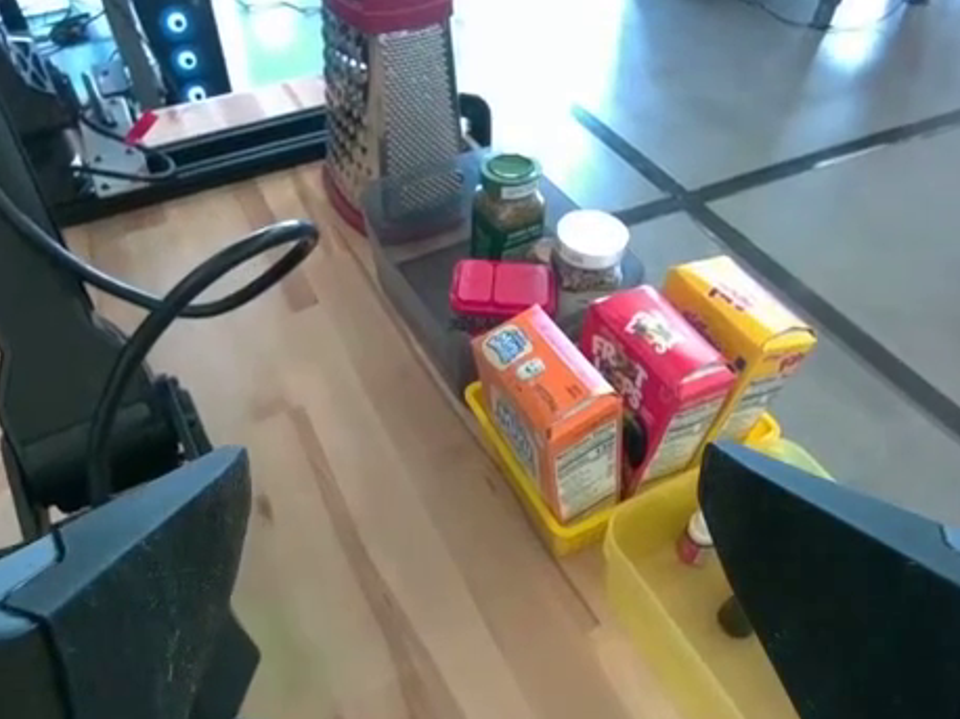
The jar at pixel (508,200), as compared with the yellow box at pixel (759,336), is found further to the left in the image.
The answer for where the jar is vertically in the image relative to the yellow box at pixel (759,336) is up.
